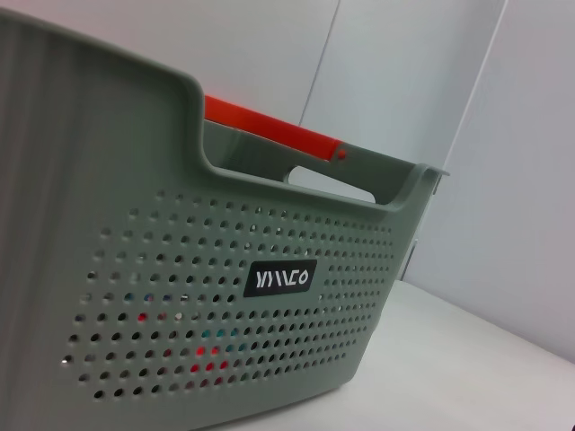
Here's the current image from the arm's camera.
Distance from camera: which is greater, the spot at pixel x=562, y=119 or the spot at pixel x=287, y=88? The spot at pixel x=562, y=119 is more distant.
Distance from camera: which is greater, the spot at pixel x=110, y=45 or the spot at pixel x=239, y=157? The spot at pixel x=239, y=157.
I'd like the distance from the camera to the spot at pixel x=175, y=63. Close to 51 centimetres.
